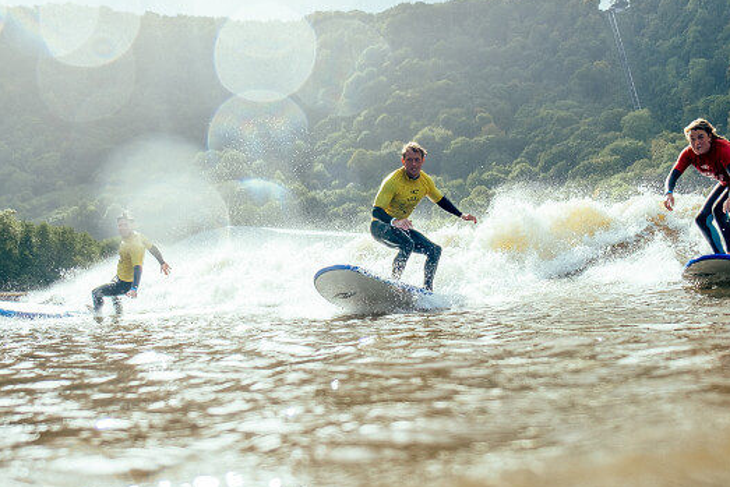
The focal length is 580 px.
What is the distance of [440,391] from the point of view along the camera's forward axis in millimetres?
2842

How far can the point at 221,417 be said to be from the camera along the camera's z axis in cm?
263

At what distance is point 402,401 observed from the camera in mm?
2698

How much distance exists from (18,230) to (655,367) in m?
63.4

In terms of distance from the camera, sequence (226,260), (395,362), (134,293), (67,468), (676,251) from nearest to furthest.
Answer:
1. (67,468)
2. (395,362)
3. (134,293)
4. (676,251)
5. (226,260)

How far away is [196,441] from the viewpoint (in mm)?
2283

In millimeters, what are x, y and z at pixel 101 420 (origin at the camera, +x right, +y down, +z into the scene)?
(-1238, 831, 2689)

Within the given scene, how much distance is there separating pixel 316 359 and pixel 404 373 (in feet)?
2.93

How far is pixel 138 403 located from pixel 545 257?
12212mm

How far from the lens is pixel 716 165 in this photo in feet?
26.4

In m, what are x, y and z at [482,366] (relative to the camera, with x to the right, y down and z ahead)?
(0.68, 0.71, 3.40)

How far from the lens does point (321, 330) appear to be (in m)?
5.87

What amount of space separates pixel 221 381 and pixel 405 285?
15.0 ft

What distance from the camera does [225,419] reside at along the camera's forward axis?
8.54 feet

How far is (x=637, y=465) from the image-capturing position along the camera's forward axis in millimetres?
1651

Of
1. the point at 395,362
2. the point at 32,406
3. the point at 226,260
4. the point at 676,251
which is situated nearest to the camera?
the point at 32,406

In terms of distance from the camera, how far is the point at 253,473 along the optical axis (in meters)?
1.89

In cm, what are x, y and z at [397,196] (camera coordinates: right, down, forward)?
(47, -71, 860)

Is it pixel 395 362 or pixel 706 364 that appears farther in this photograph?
pixel 395 362

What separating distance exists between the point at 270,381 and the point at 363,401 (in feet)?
2.67

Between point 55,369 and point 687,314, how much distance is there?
5.03 meters

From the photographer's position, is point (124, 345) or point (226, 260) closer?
point (124, 345)

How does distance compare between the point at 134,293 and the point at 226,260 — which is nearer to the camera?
the point at 134,293
